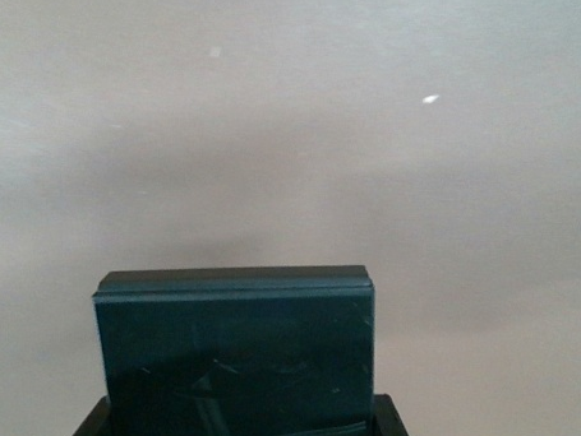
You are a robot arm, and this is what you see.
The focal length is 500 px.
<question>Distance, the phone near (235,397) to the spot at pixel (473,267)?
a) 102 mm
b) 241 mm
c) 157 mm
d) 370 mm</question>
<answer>c)</answer>
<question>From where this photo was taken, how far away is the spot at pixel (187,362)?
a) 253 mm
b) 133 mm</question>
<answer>b)</answer>
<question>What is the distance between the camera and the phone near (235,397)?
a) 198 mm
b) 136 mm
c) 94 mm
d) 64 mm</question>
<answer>b)</answer>
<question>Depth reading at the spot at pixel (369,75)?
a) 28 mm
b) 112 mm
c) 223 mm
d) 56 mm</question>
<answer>c)</answer>
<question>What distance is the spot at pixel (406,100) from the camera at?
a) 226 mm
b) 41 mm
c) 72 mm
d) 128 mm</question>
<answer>a)</answer>
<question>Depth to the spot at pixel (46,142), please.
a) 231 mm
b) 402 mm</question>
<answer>a)</answer>
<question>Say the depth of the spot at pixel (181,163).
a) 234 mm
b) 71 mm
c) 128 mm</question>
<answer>a)</answer>
